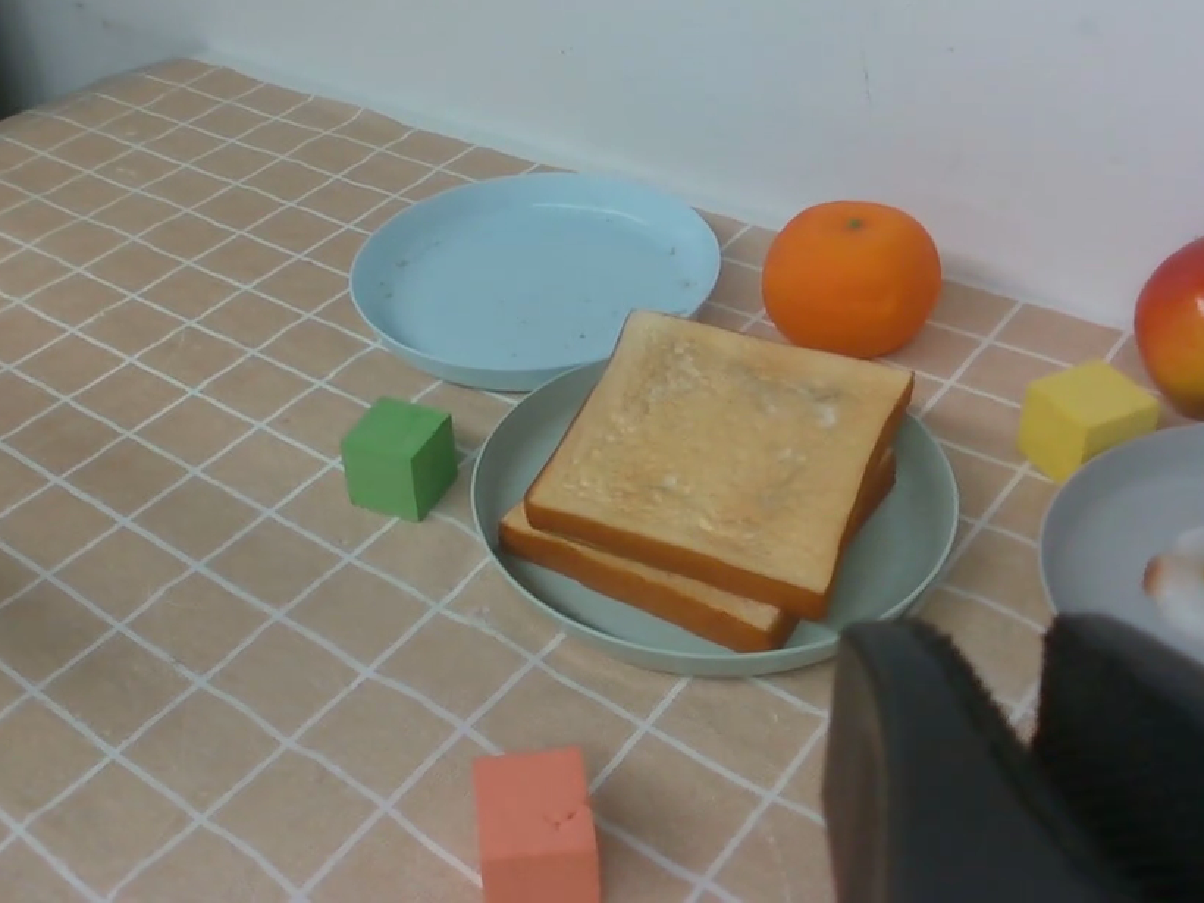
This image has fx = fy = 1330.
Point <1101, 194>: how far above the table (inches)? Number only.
2.3

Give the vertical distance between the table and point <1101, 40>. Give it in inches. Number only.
4.9

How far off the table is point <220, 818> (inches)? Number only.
0.0

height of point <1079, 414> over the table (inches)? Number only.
1.3

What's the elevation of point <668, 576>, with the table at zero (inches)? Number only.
0.7

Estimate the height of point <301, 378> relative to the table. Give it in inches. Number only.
0.0

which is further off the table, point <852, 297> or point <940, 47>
point <940, 47>

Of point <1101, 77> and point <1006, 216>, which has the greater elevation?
point <1101, 77>

